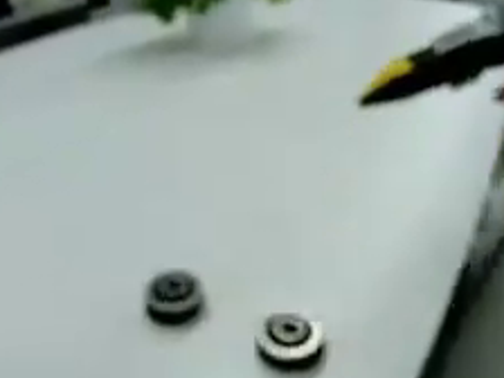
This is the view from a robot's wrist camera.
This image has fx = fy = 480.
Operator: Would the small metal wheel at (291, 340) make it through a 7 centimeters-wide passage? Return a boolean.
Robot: true
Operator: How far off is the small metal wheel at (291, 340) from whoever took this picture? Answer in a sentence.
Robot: The small metal wheel at (291, 340) sits 28.4 centimeters from the camera.
